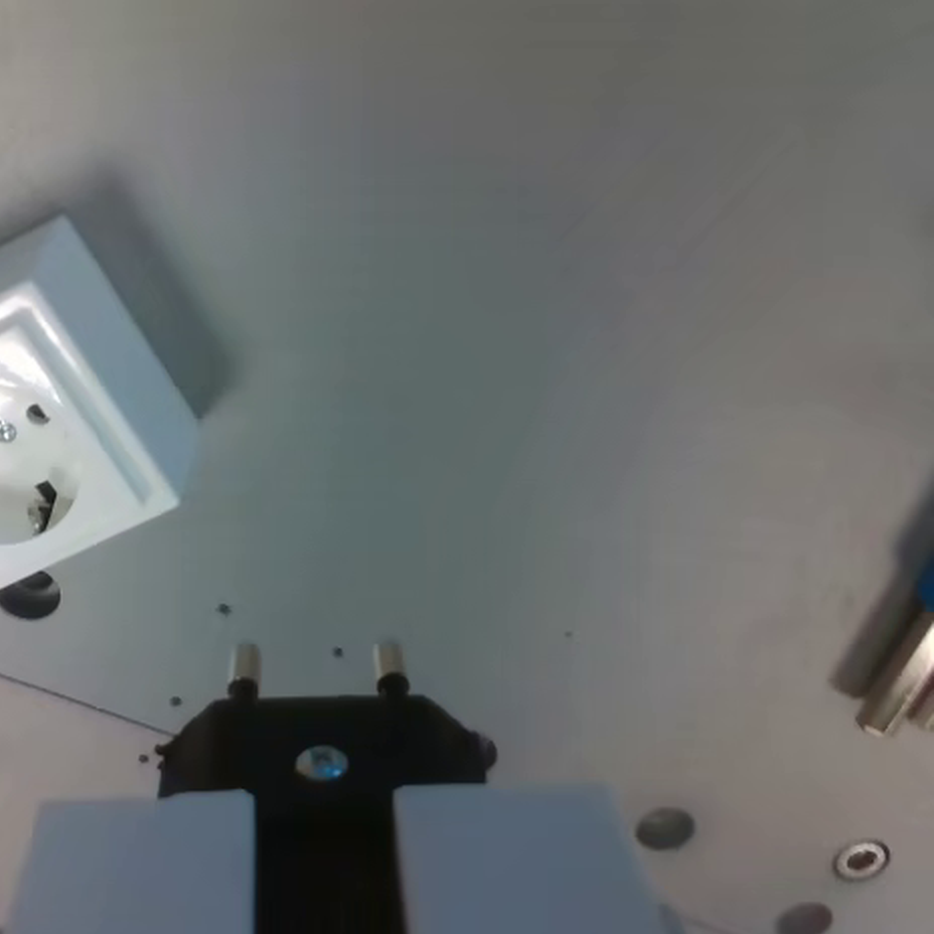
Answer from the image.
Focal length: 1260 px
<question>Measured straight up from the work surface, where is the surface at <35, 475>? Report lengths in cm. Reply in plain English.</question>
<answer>Its height is 3.2 centimetres.</answer>
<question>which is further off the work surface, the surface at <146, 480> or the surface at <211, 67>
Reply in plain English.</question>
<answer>The surface at <146, 480> is higher.</answer>
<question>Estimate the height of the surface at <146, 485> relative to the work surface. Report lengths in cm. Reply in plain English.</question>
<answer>Its height is 4.7 centimetres.</answer>
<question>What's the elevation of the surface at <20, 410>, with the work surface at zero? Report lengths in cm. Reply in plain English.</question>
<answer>Its height is 3.2 centimetres.</answer>
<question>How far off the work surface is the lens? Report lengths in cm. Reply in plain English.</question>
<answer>It's 28.9 centimetres up.</answer>
